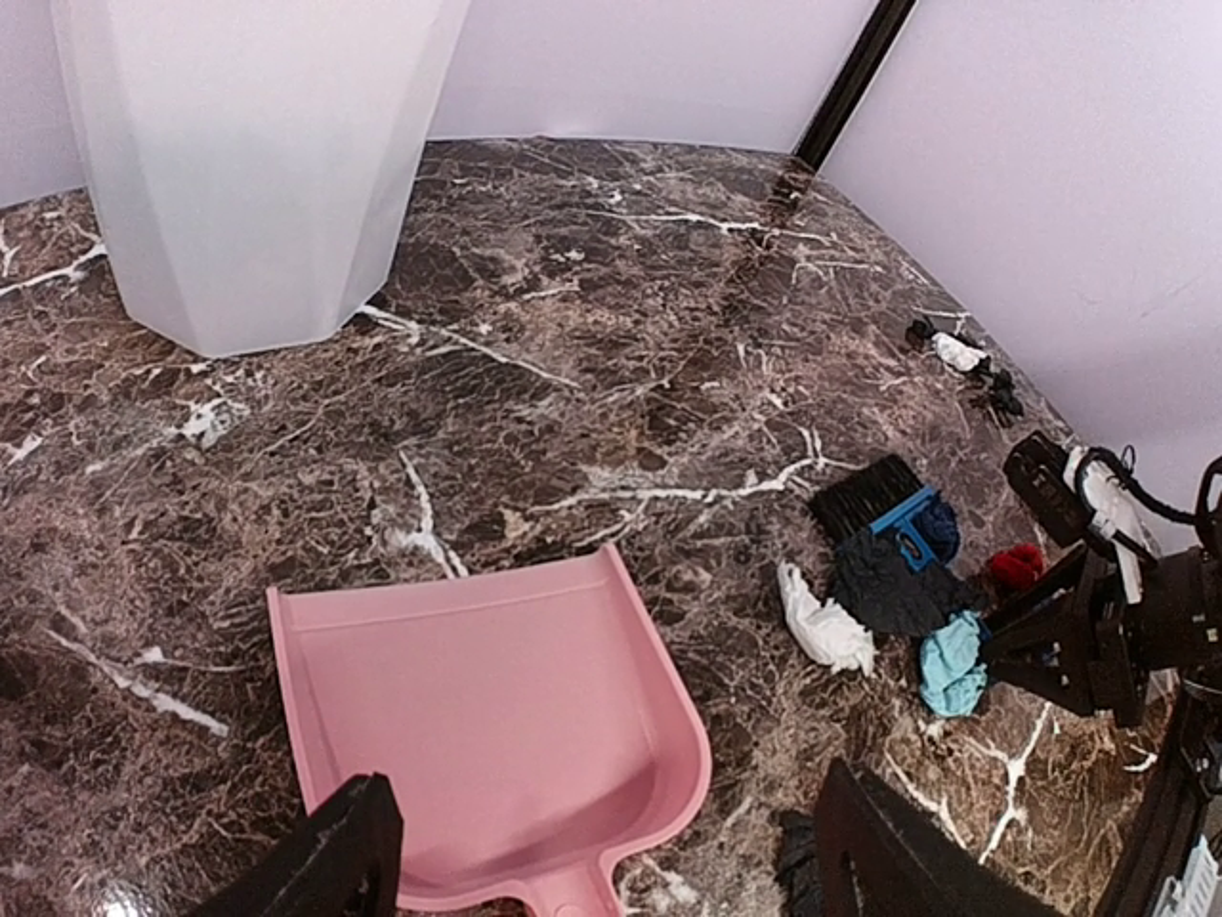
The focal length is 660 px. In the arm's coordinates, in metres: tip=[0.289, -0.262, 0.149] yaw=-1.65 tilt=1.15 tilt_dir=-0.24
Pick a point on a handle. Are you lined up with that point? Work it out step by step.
Handle: pixel (579, 889)
Going straight down, the gripper lands at: (475, 870)
Gap right in the image ≈ 0.029 m
Gap up in the image ≈ -0.007 m
Image right, in the arm's axes = (cos(yaw), sin(yaw)) = (cos(-1.65), sin(-1.65)) = (-0.079, -0.997)
Image up, in the arm's axes = (-sin(yaw), cos(yaw)) = (0.997, -0.079)
Move = gap right · image right + gap up · image up = 0.029 · (-0.079, -0.997) + (-0.007) · (0.997, -0.079) = (-0.009, -0.028) m
Target = tip + move = (0.289, -0.262) + (-0.009, -0.028) = (0.280, -0.290) m
Length of the move = √((-0.009)² + (-0.028)²) = 0.029 m
Lined up (within 0.02 m)? 0.029 ≥ 0.02, so no
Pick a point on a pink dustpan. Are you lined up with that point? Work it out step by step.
Pink dustpan: pixel (520, 705)
Going straight down, the gripper lands at: (475, 870)
Gap right in the image ≈ 0.014 m
Gap up in the image ≈ 0.064 m
Image right, in the arm's axes = (cos(yaw), sin(yaw)) = (cos(-1.65), sin(-1.65)) = (-0.079, -0.997)
Image up, in the arm's axes = (-sin(yaw), cos(yaw)) = (0.997, -0.079)
Move = gap right · image right + gap up · image up = 0.014 · (-0.079, -0.997) + 0.064 · (0.997, -0.079) = (0.063, -0.019) m
Target = tip + move = (0.289, -0.262) + (0.063, -0.019) = (0.352, -0.281) m
Length of the move = √(0.063² + (-0.019)²) = 0.066 m
Lined up (within 0.02 m)? 0.066 ≥ 0.02, so no
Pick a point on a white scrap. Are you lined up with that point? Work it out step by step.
White scrap: pixel (825, 629)
Going straight down, the gripper lands at: (475, 870)
Gap right in the image ≈ 0.147 m
Gap up in the image ≈ 0.104 m
Image right, in the arm's axes = (cos(yaw), sin(yaw)) = (cos(-1.65), sin(-1.65)) = (-0.079, -0.997)
Image up, in the arm's axes = (-sin(yaw), cos(yaw)) = (0.997, -0.079)
Move = gap right · image right + gap up · image up = 0.147 · (-0.079, -0.997) + 0.104 · (0.997, -0.079) = (0.092, -0.155) m
Target = tip + move = (0.289, -0.262) + (0.092, -0.155) = (0.381, -0.417) m
Length of the move = √(0.092² + (-0.155)²) = 0.180 m
Lined up (within 0.02 m)? 0.180 ≥ 0.02, so no
